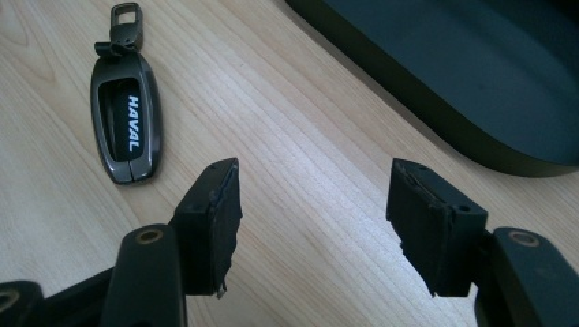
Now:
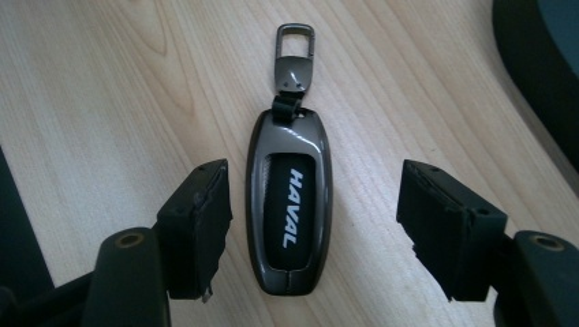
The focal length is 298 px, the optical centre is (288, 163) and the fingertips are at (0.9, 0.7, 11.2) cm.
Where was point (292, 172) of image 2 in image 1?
[130, 97]
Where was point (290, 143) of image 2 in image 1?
[117, 73]
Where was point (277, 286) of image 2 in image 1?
[124, 175]
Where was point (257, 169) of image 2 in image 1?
[96, 97]
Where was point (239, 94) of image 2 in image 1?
[89, 59]
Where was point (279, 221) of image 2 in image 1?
[124, 132]
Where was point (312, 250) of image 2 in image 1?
[148, 146]
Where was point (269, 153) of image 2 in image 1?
[102, 83]
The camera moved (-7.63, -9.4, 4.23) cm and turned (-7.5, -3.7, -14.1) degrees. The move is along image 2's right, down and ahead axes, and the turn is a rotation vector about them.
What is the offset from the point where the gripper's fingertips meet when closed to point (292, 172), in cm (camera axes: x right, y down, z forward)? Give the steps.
Match in image 1: (130, 97)
Lens distortion: small
Without the rotation = (130, 97) rotated by (7.5, 3.7, 14.1) degrees = (173, 22)
Shift in y = 22 - 172 = -150 px
Pixels from centre = 22 - 163 = -141 px
Depth = (focal length × move down - pixels from centre × move ahead) / shift = (298 × (-9.4) - (-141) × 4.23) / (-150) = (-2801.2 - (-596.43)) / (-150) = -2204.77 / (-150) = 14.7 cm
Right of the camera = (x - centre x) × depth / focal length = (292 - 288) × 14.7 / 298 = 0.2 cm
Down from the camera = (y - centre y) × depth / focal length = (172 - 163) × 14.7 / 298 = 0.4 cm
Offset = (right, down, depth) - fingertips = (0.2, 0.4, 14.7) - (0.9, 0.7, 11.2) = (-0.7, -0.3, 3.5) cm
If I closed now, would that point be between the fingertips? no
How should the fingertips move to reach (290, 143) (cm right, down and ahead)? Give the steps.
Match in image 1: (117, 73)
Lens distortion: small
Without the rotation = (117, 73) rotated by (7.5, 3.7, 14.1) degrees = (165, -6)
Shift in y = -6 - 143 = -149 px
Pixels from centre = -6 - 163 = -169 px
Depth = (focal length × move down - pixels from centre × move ahead) / shift = (298 × (-9.4) - (-169) × 4.23) / (-149) = (-2801.2 - (-714.87)) / (-149) = -2086.33 / (-149) = 14.0 cm
Right of the camera = (x - centre x) × depth / focal length = (290 - 288) × 14.0 / 298 = 0.1 cm
Down from the camera = (y - centre y) × depth / focal length = (143 - 163) × 14.0 / 298 = -0.9 cm
Offset = (right, down, depth) - fingertips = (0.1, -0.9, 14.0) - (0.9, 0.7, 11.2) = (-0.8, -1.6, 2.8) cm
If I closed now, would that point be between the fingertips? no
